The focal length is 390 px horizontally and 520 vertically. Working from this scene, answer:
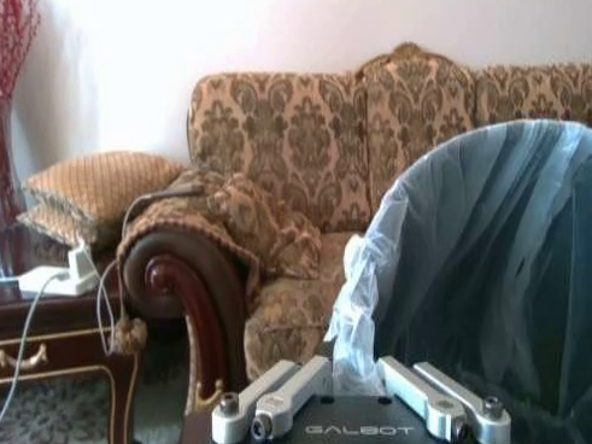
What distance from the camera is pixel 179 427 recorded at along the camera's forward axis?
142.9 centimetres

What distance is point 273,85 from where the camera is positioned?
5.450 feet

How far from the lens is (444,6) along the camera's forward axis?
192.6 centimetres

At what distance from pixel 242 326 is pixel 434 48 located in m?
1.475

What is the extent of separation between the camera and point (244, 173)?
1641 millimetres

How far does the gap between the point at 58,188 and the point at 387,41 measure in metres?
1.513

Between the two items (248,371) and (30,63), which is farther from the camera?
(30,63)

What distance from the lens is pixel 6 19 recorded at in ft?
5.678

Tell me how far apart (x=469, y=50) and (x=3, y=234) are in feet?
7.299

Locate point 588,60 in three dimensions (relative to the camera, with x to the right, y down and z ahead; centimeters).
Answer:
(162.6, -67.1, 202.9)

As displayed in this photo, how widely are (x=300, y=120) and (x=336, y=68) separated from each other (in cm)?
41.6

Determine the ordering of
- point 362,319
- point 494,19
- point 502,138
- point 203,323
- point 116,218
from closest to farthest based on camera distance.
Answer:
point 362,319 → point 502,138 → point 203,323 → point 116,218 → point 494,19

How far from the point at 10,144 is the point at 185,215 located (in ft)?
3.561

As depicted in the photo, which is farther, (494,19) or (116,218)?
(494,19)

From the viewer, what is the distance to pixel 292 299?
1.183 m

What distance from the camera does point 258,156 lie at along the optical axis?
1645mm

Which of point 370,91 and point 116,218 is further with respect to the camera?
point 370,91

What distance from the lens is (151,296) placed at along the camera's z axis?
3.687 ft

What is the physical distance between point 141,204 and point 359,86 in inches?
38.23

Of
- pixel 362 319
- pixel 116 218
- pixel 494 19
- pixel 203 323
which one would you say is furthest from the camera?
pixel 494 19

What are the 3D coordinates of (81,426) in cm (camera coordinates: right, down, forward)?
(-79.6, 57.2, 151.9)

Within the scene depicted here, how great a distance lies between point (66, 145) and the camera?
74.99 inches

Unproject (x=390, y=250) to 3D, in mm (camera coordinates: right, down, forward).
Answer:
(61, 14, 248)
